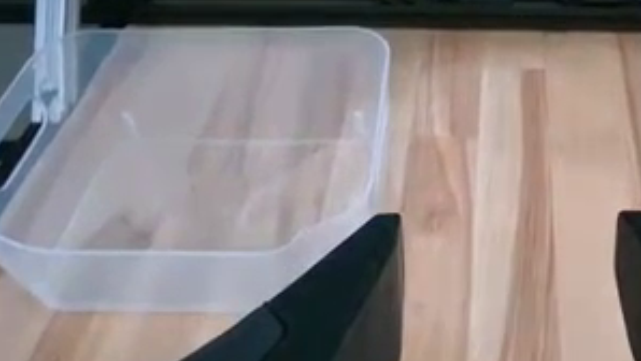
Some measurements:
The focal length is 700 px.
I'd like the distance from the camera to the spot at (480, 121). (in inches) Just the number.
17.3

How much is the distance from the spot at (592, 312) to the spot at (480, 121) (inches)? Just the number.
5.9

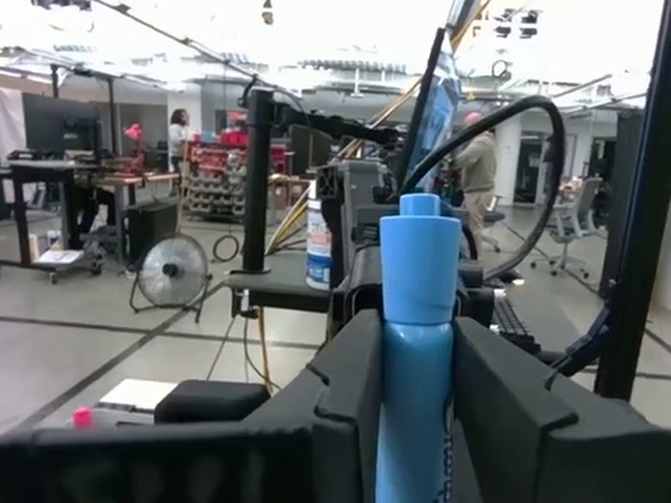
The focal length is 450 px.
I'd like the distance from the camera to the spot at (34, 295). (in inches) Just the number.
142.4

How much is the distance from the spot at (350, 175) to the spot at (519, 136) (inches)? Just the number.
201.7

